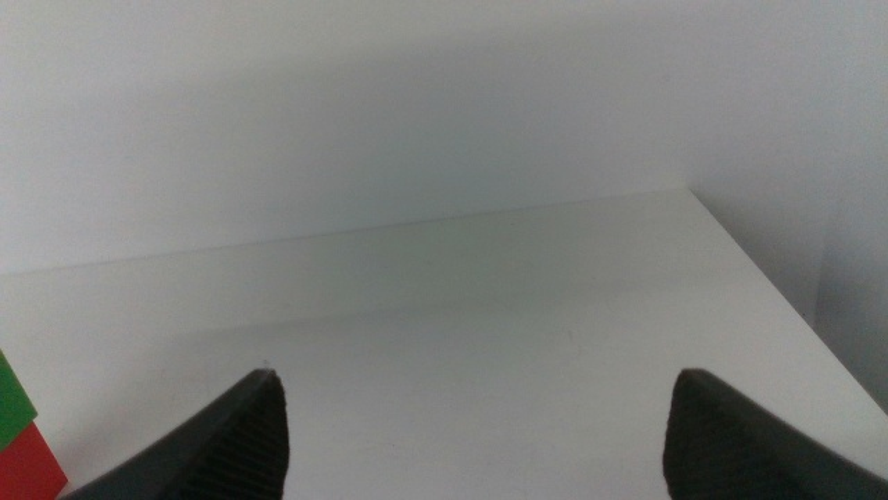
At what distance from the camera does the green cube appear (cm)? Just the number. 35.2
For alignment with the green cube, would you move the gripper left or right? left
